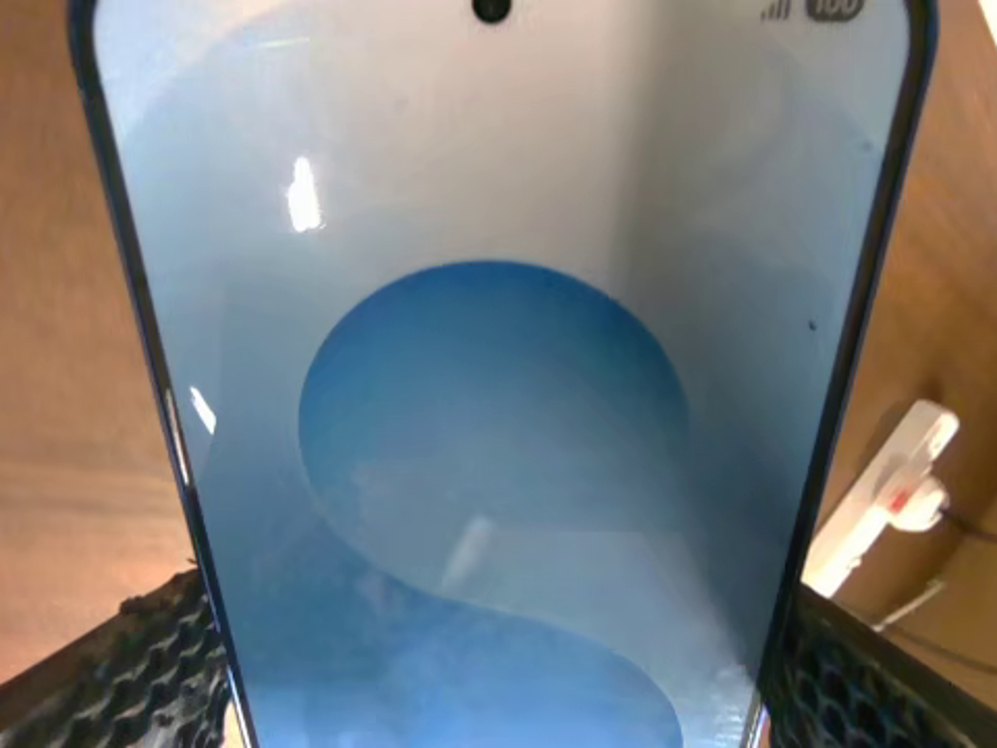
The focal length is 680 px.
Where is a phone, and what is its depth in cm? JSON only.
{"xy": [501, 219], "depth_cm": 6.6}
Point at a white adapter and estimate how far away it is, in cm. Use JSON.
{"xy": [894, 497], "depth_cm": 57.4}
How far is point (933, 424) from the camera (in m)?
0.589
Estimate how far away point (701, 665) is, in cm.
8.8
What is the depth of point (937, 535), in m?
0.812
